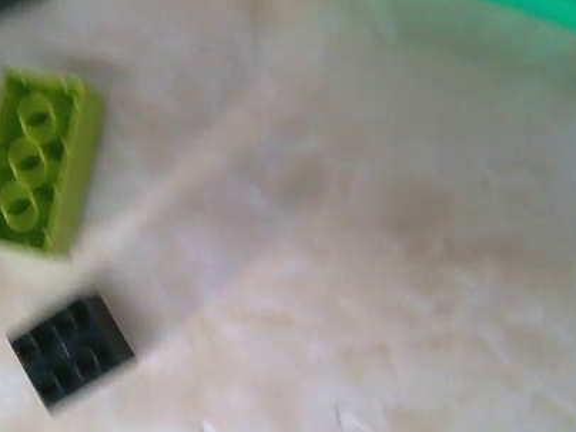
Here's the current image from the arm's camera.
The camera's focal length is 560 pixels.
<question>Depth reading at point column 113, row 407? Answer in centimetres. A rough figure will do.</question>
<answer>21 cm</answer>
<question>What is the depth value of point column 432, row 139? Answer in centimetres. A rough figure will do.</question>
<answer>21 cm</answer>
<question>From where this photo was taken, how far away is point column 337, row 40? Answer in centimetres. A rough figure will do.</question>
<answer>22 cm</answer>
<question>How far does the camera sit from point column 369, row 183? Answer in centimetres. A rough figure will do.</question>
<answer>21 cm</answer>
<question>Looking at this photo, what's the depth of point column 33, row 32? Answer in centimetres. A rough figure will do.</question>
<answer>22 cm</answer>
<question>How far is point column 133, row 70 from me, looking through this camera? Answer in centimetres. A rough figure will do.</question>
<answer>22 cm</answer>
<question>How far does point column 337, row 40 sit from point column 113, row 407? Answer in centimetres. A rough figure will do.</question>
<answer>16 cm</answer>
